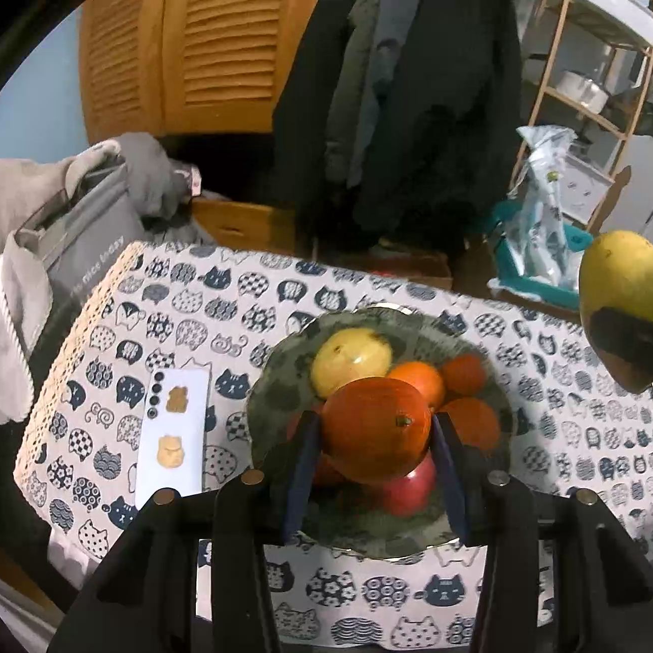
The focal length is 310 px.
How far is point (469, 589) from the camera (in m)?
0.205
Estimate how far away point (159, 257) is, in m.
0.358
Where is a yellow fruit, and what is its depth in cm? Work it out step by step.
Position in the image: (351, 354)
Edge pixels: (311, 373), (388, 342)
Apparent size = sqrt((388 - 311)^2 + (373 - 342)^2) = 83 px
Physical size: about 8.0 cm
Distance = focal length * physical size / apparent size = 310 * 8.0 / 83 = 29.9 cm
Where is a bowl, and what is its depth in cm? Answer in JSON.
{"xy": [340, 518], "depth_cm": 24.7}
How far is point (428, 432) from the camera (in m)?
0.110
